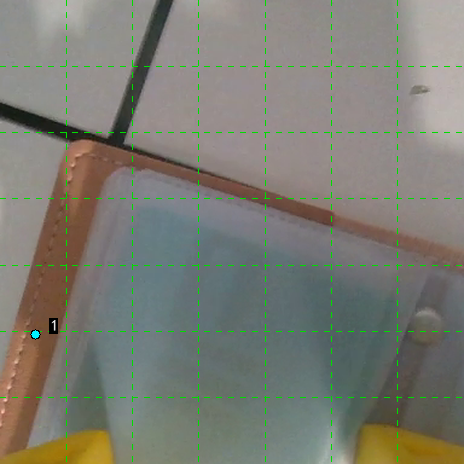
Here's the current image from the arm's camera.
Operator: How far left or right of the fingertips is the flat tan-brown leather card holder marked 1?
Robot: left: 1.8 in
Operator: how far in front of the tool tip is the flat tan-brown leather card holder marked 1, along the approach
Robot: 0.9 in
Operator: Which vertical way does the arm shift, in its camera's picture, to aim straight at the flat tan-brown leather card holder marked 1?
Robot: up
